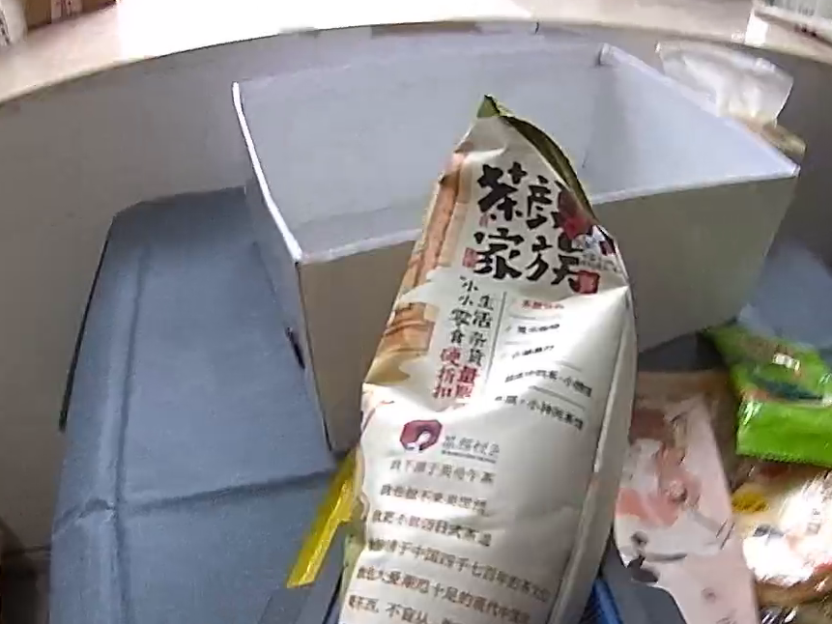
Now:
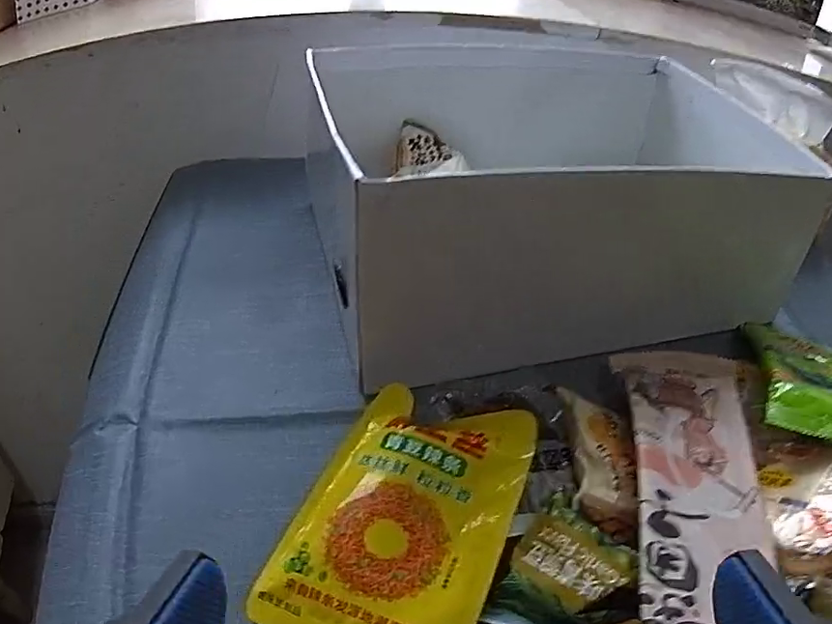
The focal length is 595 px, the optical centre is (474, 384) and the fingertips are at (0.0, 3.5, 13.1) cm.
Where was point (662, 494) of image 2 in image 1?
[638, 538]
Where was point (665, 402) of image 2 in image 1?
[635, 435]
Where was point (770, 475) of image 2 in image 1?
[744, 499]
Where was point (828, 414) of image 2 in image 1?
[800, 435]
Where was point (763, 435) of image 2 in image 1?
[735, 458]
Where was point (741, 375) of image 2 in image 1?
[710, 389]
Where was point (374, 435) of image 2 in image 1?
[347, 500]
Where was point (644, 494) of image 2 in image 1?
[620, 541]
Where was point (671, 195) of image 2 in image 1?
[623, 219]
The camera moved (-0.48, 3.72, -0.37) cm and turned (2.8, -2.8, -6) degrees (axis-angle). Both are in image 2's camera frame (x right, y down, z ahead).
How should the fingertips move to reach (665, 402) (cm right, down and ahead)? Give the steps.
Match in image 1: (635, 435)
Lens distortion: small
Without the rotation = (635, 435) rotated by (-2.8, 2.8, 6) degrees = (660, 484)
Parallax in y = 484 - 402 = 82 px
Pixels from centre = 484 - 384 = 100 px
Depth = (focal length × move down - pixels from centre × move ahead) / parallax = (595 × 3.72 - 100 × (-0.37)) / 82 = (2213.4 - (-37)) / 82 = 2250.4 / 82 = 27.4 cm
Right of the camera ≈ 9.1 cm
Down from the camera ≈ 0.9 cm
From the fingertips = (right, down, depth) - fingertips = (9.1, 0.9, 27.4) - (0.0, 3.5, 13.1) = (9.1, -2.6, 14.3) cm
Would the fingertips close on that exact spot? no
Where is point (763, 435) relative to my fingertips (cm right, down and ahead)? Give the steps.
Match in image 1: (735, 458)
Lens distortion: significant, but it mostly cancels in the depth
Without the rotation = (735, 458) rotated by (-2.8, 2.8, 6) degrees = (762, 519)
Parallax in y = 519 - 435 = 84 px
Pixels from centre = 519 - 384 = 135 px
Depth = (focal length × move down - pixels from centre × move ahead) / parallax = (595 × 3.72 - 135 × (-0.37)) / 84 = (2213.4 - (-49.95)) / 84 = 2263.35 / 84 = 26.9 cm
Right of the camera ≈ 14.3 cm
Down from the camera ≈ 2.5 cm
From the fingertips = (right, down, depth) - fingertips = (14.3, 2.5, 26.9) - (0.0, 3.5, 13.1) = (14.3, -1.0, 13.8) cm
Would the fingertips close on that exact spot? no
